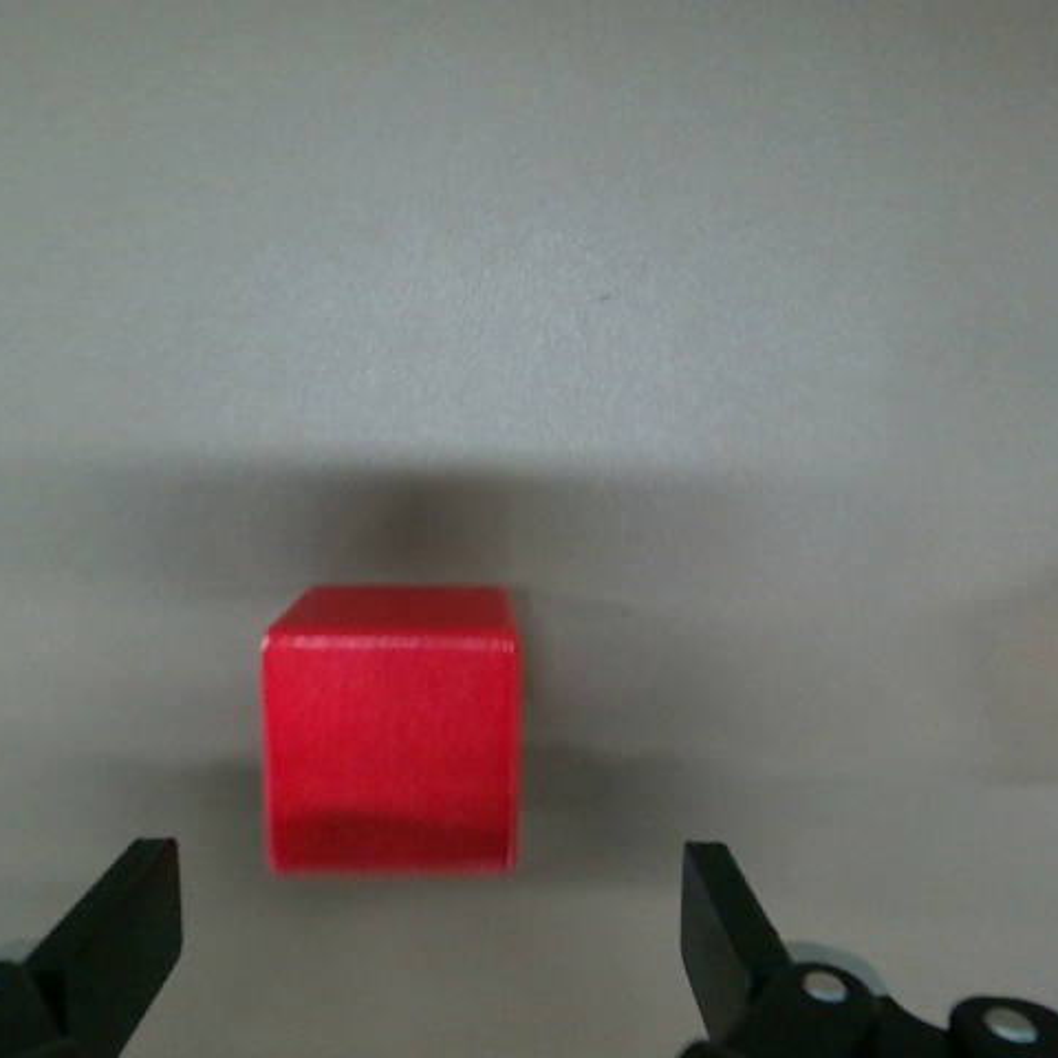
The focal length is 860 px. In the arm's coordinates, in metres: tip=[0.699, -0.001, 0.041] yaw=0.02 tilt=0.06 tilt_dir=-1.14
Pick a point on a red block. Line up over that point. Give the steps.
Red block: at (389, 684)
Going straight down, the gripper lands at: (434, 849)
Error right in the picture ≈ -0.007 m
Error up in the picture ≈ 0.034 m
Picture right, in the arm's axes = (cos(yaw), sin(yaw)) = (cos(0.02), sin(0.02)) = (1.000, 0.020)
Picture up, in the arm's axes = (-sin(yaw), cos(yaw)) = (-0.020, 1.000)
Move = error right * picture right + error up * picture up = -0.007 * (1.000, 0.020) + 0.034 * (-0.020, 1.000) = (-0.008, 0.034) m
New position = tip + move = (0.699, -0.001) + (-0.008, 0.034) = (0.691, 0.033) m
Distance to move = sqrt((-0.008)^2 + 0.034^2) = 0.035 m
Lined up before moving (within 0.02 m)? 0.035 >= 0.02, so no
